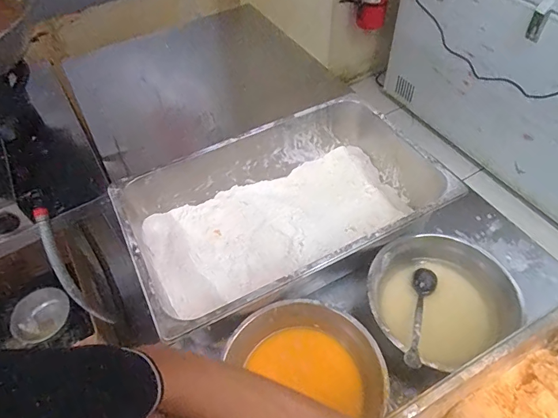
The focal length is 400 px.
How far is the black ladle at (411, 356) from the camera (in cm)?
62.3
